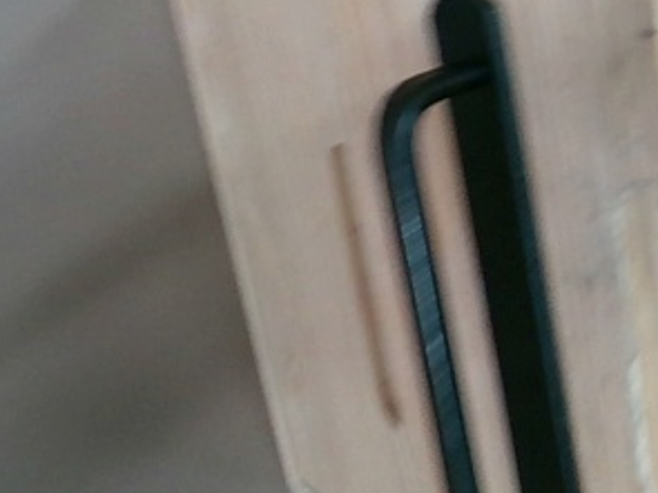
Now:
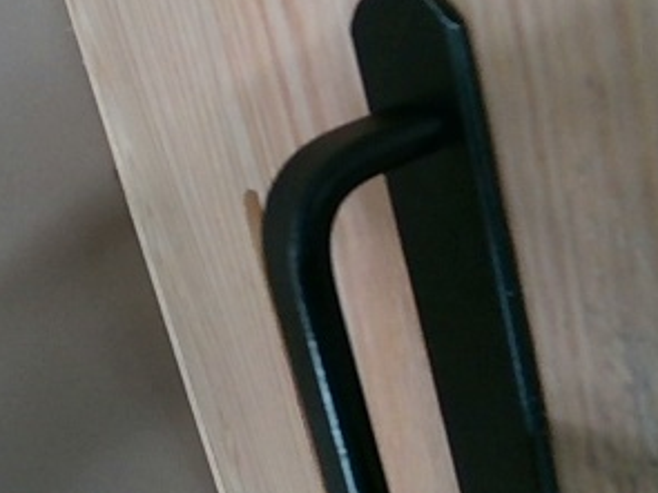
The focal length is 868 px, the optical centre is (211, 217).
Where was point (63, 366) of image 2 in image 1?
[152, 314]
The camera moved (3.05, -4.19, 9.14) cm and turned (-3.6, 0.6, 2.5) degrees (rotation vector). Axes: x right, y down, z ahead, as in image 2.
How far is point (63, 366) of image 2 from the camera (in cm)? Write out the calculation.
Match in image 1: (152, 314)
Lens distortion: small
Corrected for the turn = (152, 314) rotated by (3.6, -0.6, -2.5) degrees = (146, 262)
Disparity in y = 262 - 366 = -104 px
Pixels from centre = 262 - 217 = 45 px
Depth = (focal length * move down - pixels from centre * move ahead) / disparity = (868 * (-4.19) - 45 * 9.14) / (-104) = (-3636.92 - 411.3) / (-104) = -4048.22 / (-104) = 38.9 cm
